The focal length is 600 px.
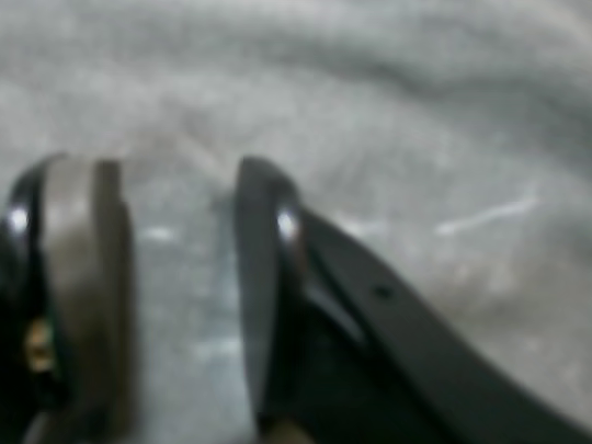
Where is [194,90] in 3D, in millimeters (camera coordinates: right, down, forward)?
(-23, -30, 136)

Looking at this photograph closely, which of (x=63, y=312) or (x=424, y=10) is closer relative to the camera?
(x=63, y=312)

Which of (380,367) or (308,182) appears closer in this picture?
(380,367)

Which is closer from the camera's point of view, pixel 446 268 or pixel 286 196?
pixel 286 196

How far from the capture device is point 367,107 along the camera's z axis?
0.145 meters

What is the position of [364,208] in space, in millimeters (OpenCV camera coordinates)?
(14, -3, 140)

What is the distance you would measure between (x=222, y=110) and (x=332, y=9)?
35 millimetres

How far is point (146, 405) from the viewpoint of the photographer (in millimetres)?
105

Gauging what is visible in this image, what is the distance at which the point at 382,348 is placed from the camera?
0.074 m

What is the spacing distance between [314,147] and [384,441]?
0.079m

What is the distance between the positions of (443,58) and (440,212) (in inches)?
1.39

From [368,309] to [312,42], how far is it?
0.270 ft

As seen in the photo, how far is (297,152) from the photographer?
0.139 metres

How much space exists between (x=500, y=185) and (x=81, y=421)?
104 mm

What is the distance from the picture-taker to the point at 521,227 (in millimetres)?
144

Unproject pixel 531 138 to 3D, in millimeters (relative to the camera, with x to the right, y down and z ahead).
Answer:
(52, -19, 151)

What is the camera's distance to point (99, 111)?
129 millimetres

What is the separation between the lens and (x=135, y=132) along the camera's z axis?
0.428 ft

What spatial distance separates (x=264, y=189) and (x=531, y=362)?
0.076 meters

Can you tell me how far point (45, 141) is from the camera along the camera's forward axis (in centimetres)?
12.5

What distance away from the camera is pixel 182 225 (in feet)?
0.412
